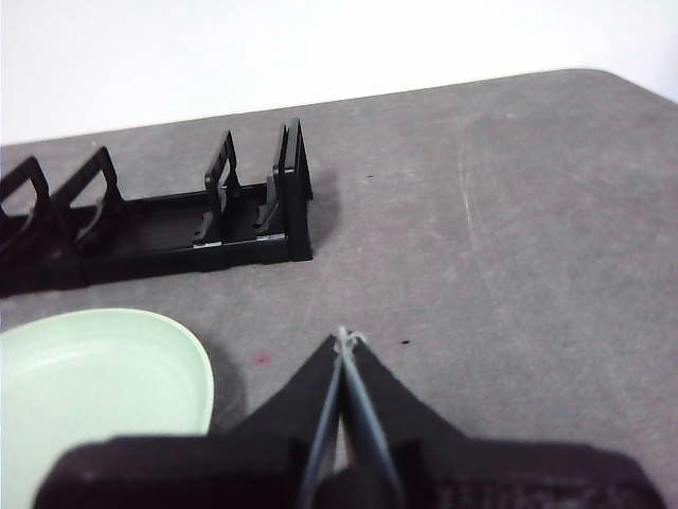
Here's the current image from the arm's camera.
forward gap from the gripper tips along the tool axis to the pale green plate at (90, 375) (centimetres): 13.8
the pale green plate at (90, 375) lateral displacement from the fingertips (centimetres; positive means right): -16.1
